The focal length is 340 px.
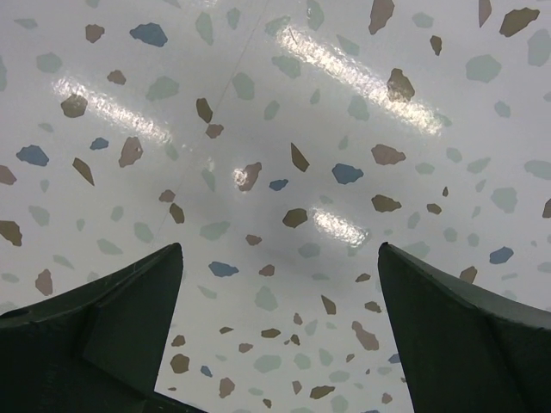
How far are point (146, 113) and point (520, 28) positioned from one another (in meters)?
0.211

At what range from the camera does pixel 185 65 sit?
0.187 m

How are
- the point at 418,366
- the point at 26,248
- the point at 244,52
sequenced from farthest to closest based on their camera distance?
the point at 26,248, the point at 244,52, the point at 418,366

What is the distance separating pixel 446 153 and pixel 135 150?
0.187 meters

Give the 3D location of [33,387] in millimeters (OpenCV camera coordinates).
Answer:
(-46, 33, 62)

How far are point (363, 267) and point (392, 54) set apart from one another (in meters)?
0.131

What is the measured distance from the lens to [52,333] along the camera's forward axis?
0.066 m

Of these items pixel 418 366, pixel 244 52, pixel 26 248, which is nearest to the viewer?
pixel 418 366

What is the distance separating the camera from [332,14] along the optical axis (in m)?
0.178

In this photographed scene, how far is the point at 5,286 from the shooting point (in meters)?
0.233

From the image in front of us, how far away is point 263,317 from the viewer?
0.790 ft

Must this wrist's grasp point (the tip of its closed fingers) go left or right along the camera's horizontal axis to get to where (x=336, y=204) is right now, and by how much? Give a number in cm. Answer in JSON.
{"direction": "right", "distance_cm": 3.5}

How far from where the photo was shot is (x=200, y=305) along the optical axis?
23.8cm

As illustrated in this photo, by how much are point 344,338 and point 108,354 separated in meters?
0.192

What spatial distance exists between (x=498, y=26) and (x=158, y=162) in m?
0.205

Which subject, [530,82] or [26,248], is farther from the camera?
[26,248]

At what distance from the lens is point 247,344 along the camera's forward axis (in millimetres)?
248

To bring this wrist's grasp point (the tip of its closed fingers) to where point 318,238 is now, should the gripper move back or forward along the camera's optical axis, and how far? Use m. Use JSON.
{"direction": "forward", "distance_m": 0.071}

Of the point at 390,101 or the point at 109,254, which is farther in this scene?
the point at 109,254

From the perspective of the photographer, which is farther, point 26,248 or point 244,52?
point 26,248

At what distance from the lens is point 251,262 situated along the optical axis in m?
0.226

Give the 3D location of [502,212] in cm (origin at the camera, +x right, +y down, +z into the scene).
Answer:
(14.1, 0.1, 21.5)

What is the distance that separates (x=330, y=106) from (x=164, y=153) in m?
0.102

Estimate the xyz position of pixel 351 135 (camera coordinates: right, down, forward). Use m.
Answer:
(0.041, -0.045, 0.199)

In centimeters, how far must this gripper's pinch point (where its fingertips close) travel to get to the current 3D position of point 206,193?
8.2

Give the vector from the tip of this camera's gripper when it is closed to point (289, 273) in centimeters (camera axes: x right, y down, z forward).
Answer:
(0.6, 2.4, 8.0)

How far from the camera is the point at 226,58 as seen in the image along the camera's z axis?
7.30 inches
